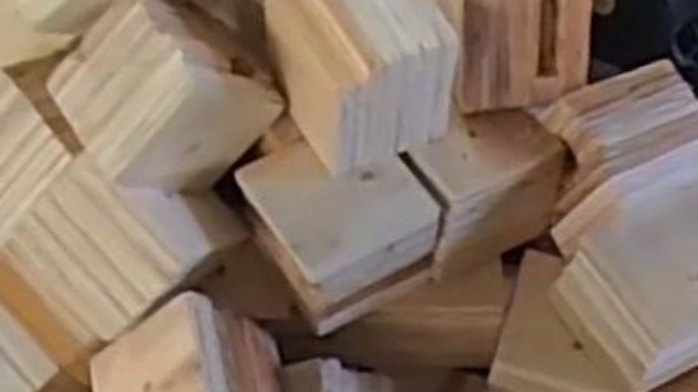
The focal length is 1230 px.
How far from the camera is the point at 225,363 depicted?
74.2cm

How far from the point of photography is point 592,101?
79.5 centimetres

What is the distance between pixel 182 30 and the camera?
2.443 feet

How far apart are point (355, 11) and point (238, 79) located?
84mm

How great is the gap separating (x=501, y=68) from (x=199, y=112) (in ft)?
0.636

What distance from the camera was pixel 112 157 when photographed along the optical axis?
0.738 metres

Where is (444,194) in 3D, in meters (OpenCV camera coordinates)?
(0.060, -0.001, 0.778)

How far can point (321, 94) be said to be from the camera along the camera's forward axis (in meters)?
0.738

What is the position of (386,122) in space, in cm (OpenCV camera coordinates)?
(2.3, -4.5, 75.7)

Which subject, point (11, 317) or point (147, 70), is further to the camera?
point (11, 317)

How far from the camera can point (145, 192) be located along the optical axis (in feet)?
2.479

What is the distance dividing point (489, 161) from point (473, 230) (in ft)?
0.151

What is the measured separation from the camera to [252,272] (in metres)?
0.833

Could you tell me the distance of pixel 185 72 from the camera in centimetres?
71.9

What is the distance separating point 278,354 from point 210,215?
0.339 ft

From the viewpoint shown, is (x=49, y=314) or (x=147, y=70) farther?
(x=49, y=314)

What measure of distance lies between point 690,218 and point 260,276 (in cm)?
28.5

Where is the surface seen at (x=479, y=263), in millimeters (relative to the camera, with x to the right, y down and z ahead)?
(87, 45, 822)

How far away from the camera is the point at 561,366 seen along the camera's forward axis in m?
0.798

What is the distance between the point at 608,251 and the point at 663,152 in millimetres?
78
